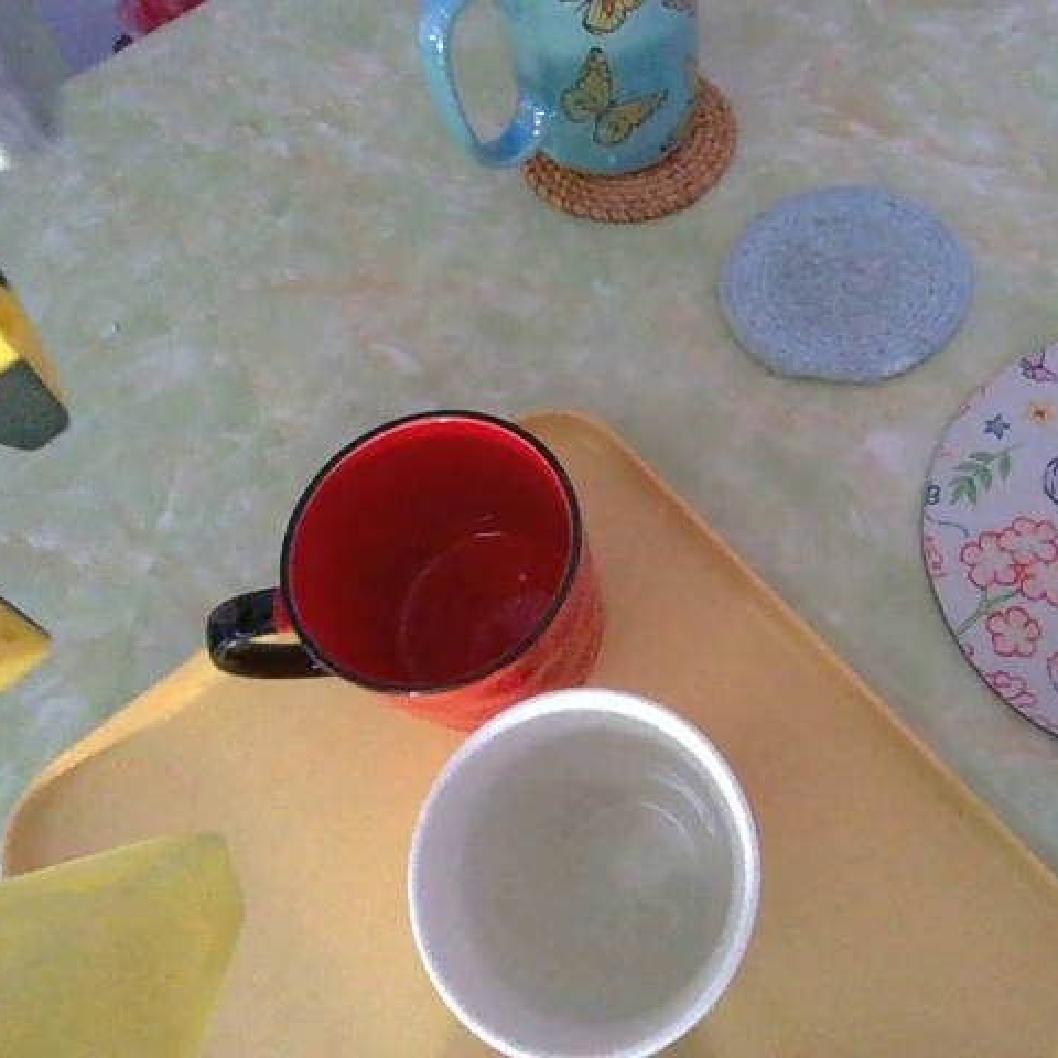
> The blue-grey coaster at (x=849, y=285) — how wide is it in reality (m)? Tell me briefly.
The estimated width of the blue-grey coaster at (x=849, y=285) is 0.108m.
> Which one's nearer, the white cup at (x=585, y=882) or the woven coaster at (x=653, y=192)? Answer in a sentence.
Comparing the white cup at (x=585, y=882) and the woven coaster at (x=653, y=192), the smaller distance from the camera belongs to the white cup.
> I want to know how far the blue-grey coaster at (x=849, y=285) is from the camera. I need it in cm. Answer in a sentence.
In camera coordinates, the blue-grey coaster at (x=849, y=285) has a depth of 37.3cm.
